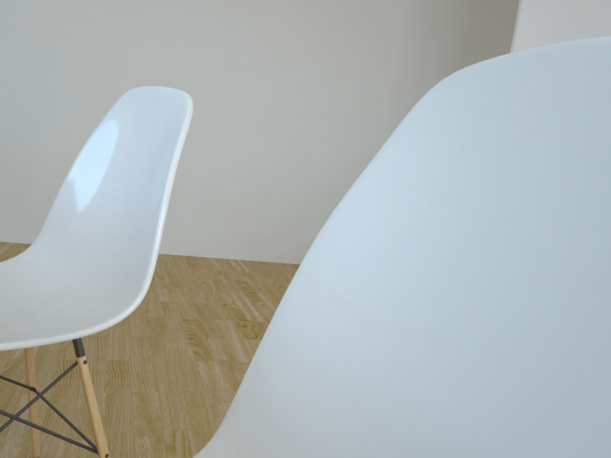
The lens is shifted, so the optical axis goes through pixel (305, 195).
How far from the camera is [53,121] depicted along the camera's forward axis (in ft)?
10.5

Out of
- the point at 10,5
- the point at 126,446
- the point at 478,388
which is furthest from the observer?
the point at 10,5

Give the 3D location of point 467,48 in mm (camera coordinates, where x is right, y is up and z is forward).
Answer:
(1250, 1135, 4074)

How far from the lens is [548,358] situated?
0.25m

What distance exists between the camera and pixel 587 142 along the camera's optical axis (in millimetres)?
279

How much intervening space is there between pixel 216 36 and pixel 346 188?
4.57ft

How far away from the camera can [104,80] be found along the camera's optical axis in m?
3.25

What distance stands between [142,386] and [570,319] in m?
1.66

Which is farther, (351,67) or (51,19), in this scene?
(351,67)

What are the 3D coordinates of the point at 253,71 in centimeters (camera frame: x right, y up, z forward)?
(-35, 83, 355)

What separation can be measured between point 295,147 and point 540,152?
343cm

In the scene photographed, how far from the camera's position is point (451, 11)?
398 cm

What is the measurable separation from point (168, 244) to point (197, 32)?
1.40 metres

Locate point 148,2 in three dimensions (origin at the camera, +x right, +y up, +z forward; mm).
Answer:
(-972, 1203, 3279)

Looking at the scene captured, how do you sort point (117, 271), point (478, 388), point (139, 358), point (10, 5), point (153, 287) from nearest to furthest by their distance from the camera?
point (478, 388), point (117, 271), point (139, 358), point (153, 287), point (10, 5)

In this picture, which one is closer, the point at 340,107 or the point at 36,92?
the point at 36,92

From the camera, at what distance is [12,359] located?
1.72 metres

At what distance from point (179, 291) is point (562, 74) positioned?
2.61 meters

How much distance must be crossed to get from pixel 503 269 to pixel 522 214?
0.11 feet

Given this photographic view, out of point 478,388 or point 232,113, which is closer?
point 478,388

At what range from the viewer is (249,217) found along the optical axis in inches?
144

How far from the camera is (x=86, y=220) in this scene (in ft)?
3.69

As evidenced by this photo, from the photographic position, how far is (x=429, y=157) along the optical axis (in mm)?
405
